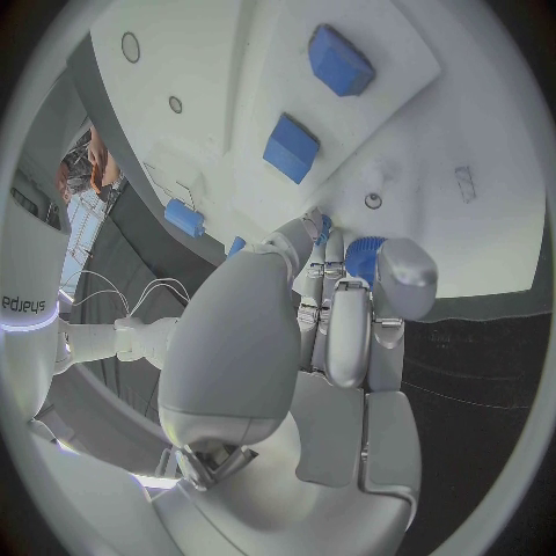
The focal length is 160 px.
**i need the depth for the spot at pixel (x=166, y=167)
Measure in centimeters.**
12.3 cm

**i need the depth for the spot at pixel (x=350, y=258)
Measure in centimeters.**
11.9 cm

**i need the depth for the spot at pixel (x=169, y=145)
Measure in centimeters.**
10.8 cm

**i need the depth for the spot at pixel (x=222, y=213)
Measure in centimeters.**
19.4 cm

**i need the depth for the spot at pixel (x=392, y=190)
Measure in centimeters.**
6.9 cm

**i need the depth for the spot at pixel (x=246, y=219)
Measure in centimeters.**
17.4 cm

